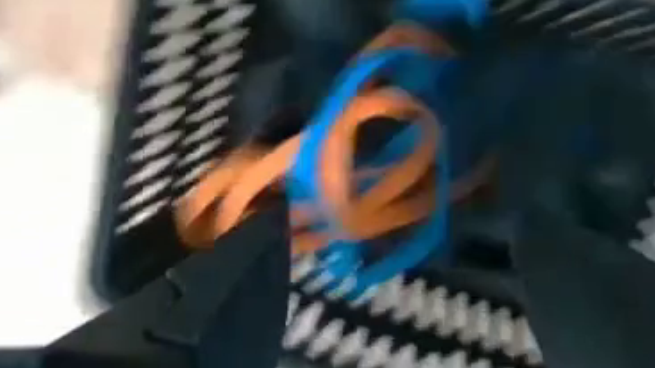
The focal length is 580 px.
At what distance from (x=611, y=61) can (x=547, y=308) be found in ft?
0.317

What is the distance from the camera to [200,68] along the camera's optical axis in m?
0.156

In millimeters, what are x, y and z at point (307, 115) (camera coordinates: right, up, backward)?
(-6, 21, -175)

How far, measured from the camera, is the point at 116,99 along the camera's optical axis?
136mm

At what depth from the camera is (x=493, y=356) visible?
168 millimetres

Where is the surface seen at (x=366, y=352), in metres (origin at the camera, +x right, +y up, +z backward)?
(0.011, -0.045, -0.159)

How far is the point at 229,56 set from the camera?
16.7 cm

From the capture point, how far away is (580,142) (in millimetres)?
166

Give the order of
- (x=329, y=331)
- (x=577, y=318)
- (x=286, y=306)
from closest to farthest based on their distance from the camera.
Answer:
(x=577, y=318) → (x=286, y=306) → (x=329, y=331)

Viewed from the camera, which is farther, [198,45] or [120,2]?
[120,2]

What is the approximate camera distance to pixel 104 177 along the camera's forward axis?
14.4 centimetres

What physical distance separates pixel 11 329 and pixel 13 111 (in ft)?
0.289

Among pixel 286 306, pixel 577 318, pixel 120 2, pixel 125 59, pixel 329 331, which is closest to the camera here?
pixel 577 318

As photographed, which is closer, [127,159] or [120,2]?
[127,159]

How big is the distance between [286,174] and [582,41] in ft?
0.295

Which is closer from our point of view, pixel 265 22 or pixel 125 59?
pixel 125 59

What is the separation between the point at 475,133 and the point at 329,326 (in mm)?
68

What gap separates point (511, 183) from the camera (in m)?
0.173

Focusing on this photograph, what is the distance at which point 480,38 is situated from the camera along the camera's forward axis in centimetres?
15.2

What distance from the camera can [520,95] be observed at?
16.3cm

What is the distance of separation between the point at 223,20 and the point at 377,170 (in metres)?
0.058

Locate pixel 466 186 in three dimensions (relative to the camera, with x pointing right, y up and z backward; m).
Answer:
(0.042, -0.001, -0.174)

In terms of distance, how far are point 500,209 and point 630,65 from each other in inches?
2.21
